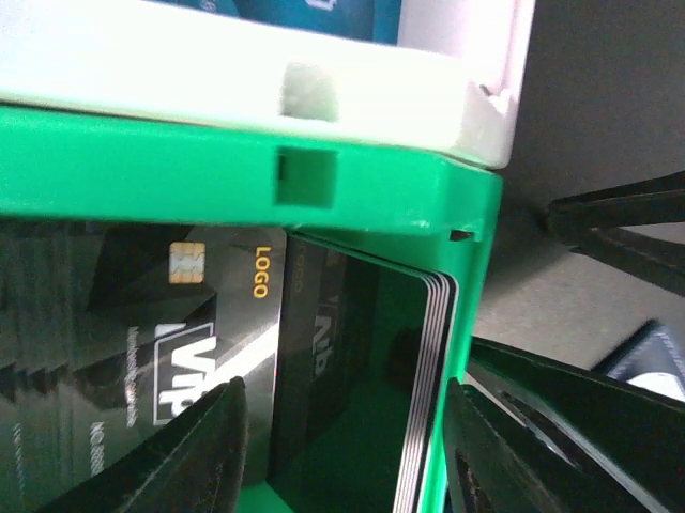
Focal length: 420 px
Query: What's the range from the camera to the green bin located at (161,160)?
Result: Depth: 4.6 centimetres.
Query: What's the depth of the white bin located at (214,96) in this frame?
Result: Close to 4.7 centimetres.
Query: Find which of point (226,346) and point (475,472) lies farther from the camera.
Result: That would be point (226,346).
